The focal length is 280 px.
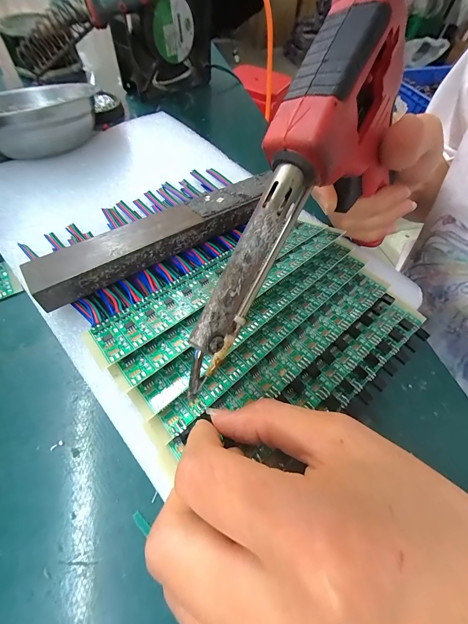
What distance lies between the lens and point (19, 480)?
0.427ft

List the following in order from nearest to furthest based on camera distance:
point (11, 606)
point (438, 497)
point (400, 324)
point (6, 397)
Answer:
1. point (438, 497)
2. point (11, 606)
3. point (6, 397)
4. point (400, 324)

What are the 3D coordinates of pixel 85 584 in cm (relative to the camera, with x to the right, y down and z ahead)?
(-6.0, 11.0, 11.4)

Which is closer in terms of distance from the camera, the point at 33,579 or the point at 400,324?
the point at 33,579

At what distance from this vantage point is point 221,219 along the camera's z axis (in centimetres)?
18.7

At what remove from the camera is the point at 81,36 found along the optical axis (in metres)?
0.283

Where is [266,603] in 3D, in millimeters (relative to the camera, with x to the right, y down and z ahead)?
(7, 64, 63)

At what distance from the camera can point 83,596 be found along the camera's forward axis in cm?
11.3

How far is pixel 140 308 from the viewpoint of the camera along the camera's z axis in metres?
0.155

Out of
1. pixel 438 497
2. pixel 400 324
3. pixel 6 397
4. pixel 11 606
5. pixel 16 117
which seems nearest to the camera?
pixel 438 497

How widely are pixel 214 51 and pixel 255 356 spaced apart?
1.409 feet

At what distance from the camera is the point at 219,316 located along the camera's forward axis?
0.110 meters

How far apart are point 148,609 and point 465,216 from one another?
11.09 inches

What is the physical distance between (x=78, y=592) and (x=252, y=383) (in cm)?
10.8

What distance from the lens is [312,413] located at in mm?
109

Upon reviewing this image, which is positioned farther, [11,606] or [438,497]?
[11,606]

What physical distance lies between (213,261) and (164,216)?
45 millimetres

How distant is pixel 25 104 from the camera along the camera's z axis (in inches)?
11.10

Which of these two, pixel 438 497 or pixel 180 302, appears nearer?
pixel 438 497

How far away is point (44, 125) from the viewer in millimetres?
217

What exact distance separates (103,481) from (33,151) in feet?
0.878

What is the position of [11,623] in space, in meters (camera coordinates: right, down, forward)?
(-0.085, 0.118, 0.108)

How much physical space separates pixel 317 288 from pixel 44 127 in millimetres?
249
